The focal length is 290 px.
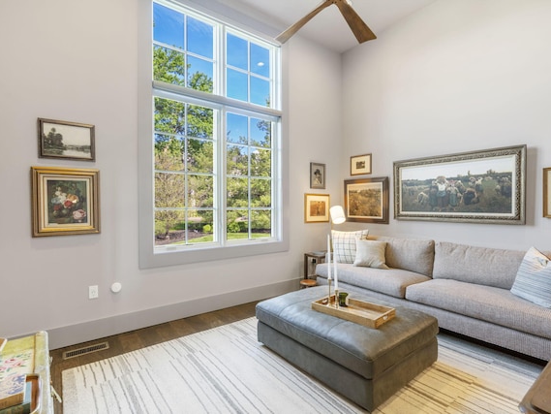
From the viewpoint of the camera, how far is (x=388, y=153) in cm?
435

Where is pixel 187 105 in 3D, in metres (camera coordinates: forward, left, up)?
(3.49, 1.08, 1.24)

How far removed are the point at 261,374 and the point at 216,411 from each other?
47 cm

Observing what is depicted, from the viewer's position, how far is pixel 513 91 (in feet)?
10.5

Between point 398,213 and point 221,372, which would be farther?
point 398,213

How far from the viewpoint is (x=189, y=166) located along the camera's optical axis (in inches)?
138

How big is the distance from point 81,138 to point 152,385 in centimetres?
225

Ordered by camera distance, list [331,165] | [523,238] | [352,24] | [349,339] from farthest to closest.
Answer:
[331,165], [523,238], [352,24], [349,339]

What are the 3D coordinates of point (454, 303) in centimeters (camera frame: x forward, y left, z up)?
(271, -165, -89)

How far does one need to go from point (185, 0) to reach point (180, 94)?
108 centimetres

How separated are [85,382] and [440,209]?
13.5 ft

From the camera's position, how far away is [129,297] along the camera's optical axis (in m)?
2.99

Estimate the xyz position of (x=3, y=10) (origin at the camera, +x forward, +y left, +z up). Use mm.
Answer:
(2366, 2285, 1650)

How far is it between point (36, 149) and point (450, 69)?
4655 mm

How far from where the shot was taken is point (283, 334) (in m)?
2.39

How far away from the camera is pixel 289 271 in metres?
4.36

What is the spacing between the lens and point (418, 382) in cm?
212

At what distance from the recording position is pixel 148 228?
308 centimetres

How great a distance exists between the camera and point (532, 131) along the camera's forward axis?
3.09 m

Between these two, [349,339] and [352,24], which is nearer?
[349,339]

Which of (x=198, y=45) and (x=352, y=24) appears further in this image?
(x=198, y=45)

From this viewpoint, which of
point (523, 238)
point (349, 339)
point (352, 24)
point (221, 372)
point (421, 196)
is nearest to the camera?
point (349, 339)

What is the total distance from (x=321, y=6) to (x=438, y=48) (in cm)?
211
